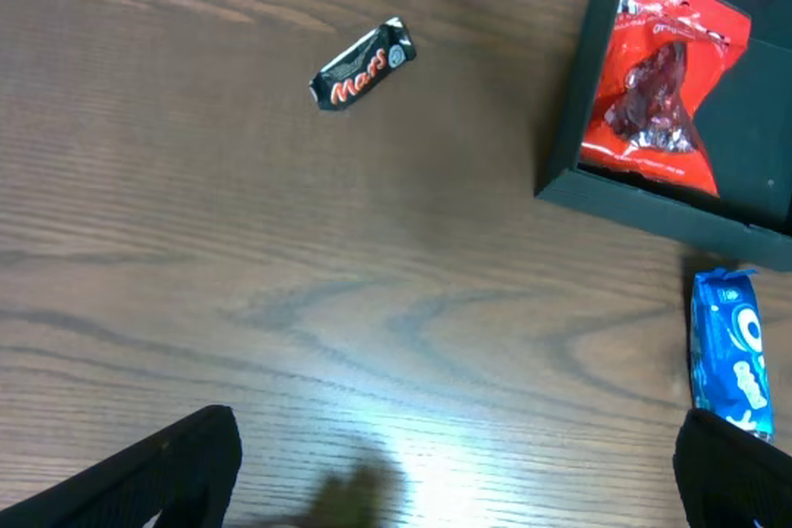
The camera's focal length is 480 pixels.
- Picture a shutter sliding down over the image from the top. Which gets covered first: the red snack packet @ (679, 38) or the blue Oreo pack?
= the red snack packet
- If the camera pans right, does the blue Oreo pack leave the frame later or earlier than whatever is at the centre right now?
= later
- If the photo is trimmed a little at a time from the top, which of the blue Oreo pack or the red snack packet @ (679, 38) gets cut off first?
= the red snack packet
